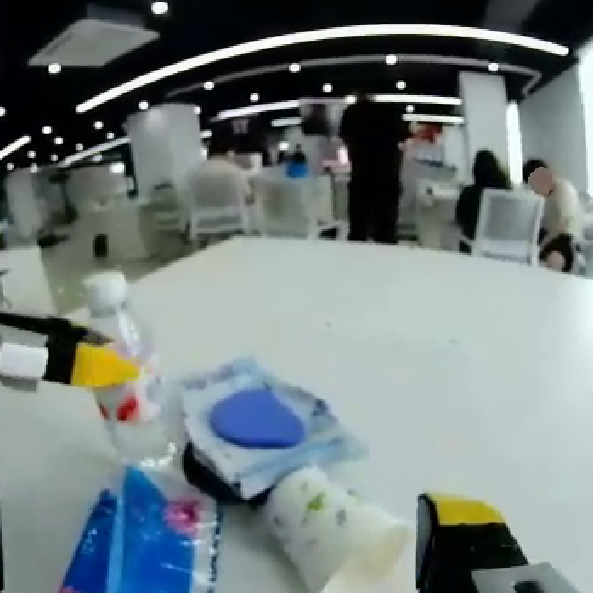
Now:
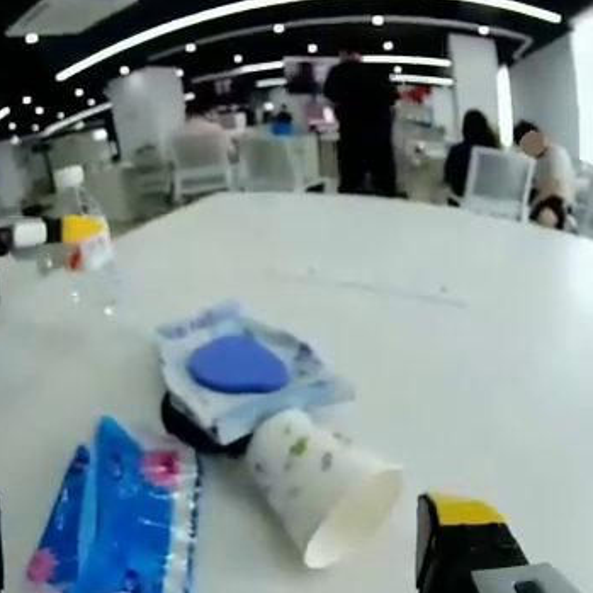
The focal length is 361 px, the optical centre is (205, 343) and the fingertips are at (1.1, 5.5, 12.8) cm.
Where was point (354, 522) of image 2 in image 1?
[364, 572]
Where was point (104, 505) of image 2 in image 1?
[129, 550]
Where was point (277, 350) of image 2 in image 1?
[295, 406]
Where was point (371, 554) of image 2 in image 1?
out of view
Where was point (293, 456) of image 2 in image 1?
[309, 511]
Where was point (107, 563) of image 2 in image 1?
out of view
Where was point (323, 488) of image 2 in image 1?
[337, 542]
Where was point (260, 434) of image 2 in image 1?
[280, 490]
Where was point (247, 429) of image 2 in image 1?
[267, 484]
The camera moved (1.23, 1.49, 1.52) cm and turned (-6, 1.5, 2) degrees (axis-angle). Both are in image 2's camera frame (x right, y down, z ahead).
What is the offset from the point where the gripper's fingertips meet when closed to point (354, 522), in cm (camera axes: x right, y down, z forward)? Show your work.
In image 1: (364, 572)
Lens distortion: too large to triangulate
Depth ≈ 16.5 cm
Right of the camera ≈ 8.0 cm
Down from the camera ≈ 9.6 cm
From the fingertips = (right, down, depth) − fingertips = (8.0, 9.6, 16.5) − (1.1, 5.5, 12.8) = (6.9, 4.1, 3.7) cm
Would the fingertips close on that exact spot? no
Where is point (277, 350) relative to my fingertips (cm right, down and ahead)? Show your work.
In image 1: (295, 406)
Lens distortion: too large to triangulate
Depth ≈ 32.8 cm
Right of the camera ≈ 6.7 cm
Down from the camera ≈ 0.7 cm
From the fingertips = (right, down, depth) − fingertips = (6.7, 0.7, 32.8) − (1.1, 5.5, 12.8) = (5.6, -4.8, 20.0) cm
Would the fingertips close on that exact spot? no
